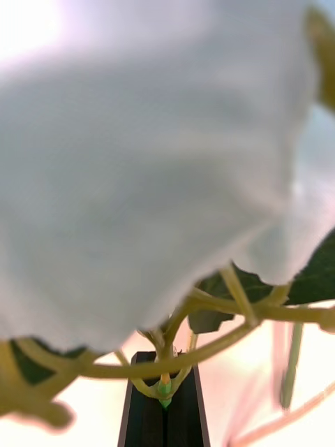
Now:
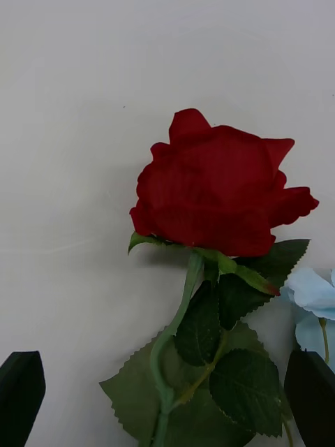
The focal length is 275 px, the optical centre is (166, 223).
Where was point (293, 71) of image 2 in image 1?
out of view
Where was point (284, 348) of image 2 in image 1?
out of view
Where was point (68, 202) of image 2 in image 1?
out of view
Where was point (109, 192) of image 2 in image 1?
out of view
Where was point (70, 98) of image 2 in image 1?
out of view
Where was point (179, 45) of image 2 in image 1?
out of view
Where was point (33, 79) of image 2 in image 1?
out of view
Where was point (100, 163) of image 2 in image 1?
out of view
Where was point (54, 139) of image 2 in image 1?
out of view
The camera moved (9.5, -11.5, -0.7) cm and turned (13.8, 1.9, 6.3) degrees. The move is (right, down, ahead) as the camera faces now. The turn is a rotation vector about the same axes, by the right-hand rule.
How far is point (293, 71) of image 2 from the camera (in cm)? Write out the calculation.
Match in image 1: out of view, so can't triangulate
Depth ≈ 19.6 cm
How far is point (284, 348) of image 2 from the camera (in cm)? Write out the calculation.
Match in image 1: out of view, so can't triangulate
Depth ≈ 17.7 cm
